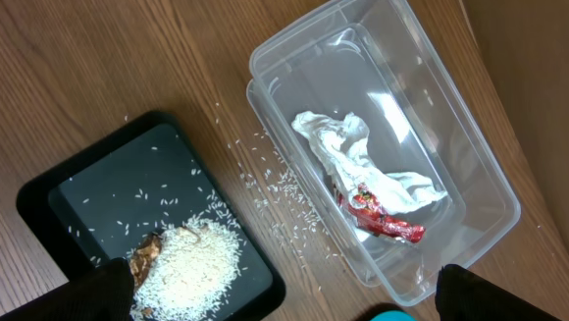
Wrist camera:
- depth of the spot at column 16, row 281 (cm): 36.1
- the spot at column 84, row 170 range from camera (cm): 37.4
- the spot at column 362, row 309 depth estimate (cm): 43.5
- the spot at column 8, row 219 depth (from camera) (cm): 36.1
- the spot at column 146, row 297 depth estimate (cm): 38.0
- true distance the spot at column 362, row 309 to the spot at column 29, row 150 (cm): 46.2
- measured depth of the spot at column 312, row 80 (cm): 42.5
